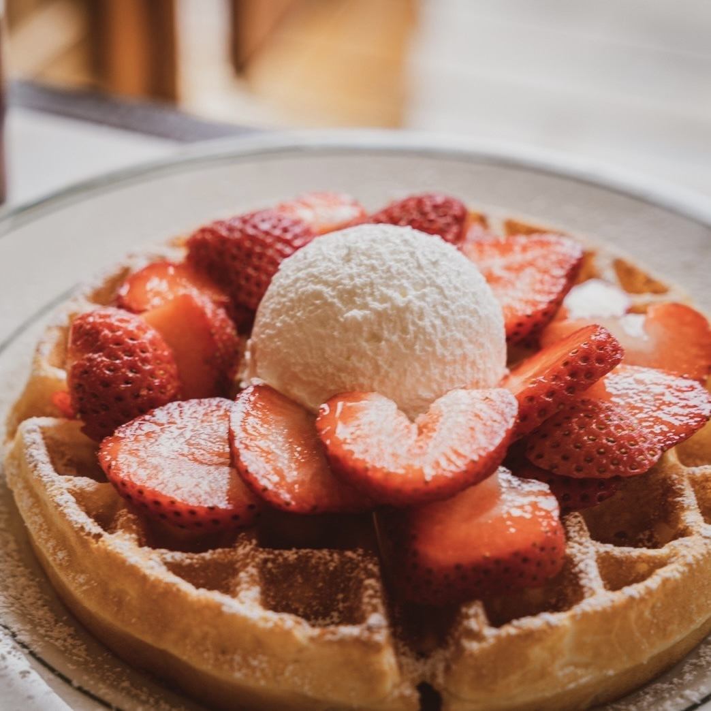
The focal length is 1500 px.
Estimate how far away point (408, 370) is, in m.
0.320
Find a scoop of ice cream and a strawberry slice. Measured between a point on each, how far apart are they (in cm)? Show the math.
Scoop of ice cream: at (377, 321), depth ≈ 32.2 cm
Strawberry slice: at (417, 443), depth ≈ 30.0 cm
Gap across the image ≈ 2.6 cm
Depth gap = 32.2 − 30.0 = 2.2 cm
Distance = √(gap across the image² + depth gap²) = √(2.6² + 2.2²) = 3.4 cm
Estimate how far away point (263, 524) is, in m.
0.315
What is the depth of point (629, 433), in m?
0.313
